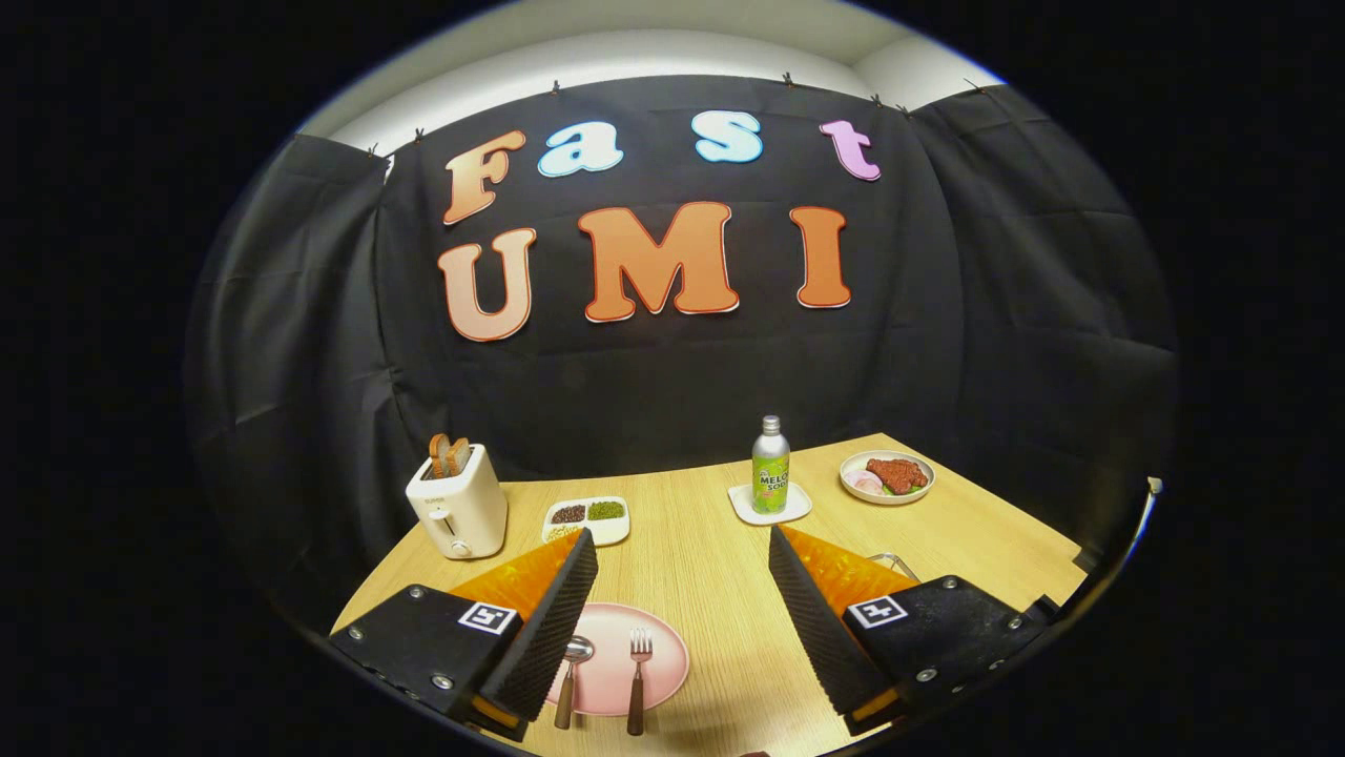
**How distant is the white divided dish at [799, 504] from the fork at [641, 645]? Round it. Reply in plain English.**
I get 38 cm.

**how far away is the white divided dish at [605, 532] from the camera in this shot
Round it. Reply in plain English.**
About 52 cm from the camera.

